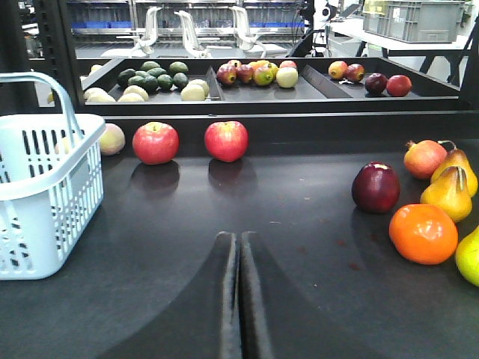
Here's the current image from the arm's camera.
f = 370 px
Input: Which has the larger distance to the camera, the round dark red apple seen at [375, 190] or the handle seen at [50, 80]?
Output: That would be the round dark red apple.
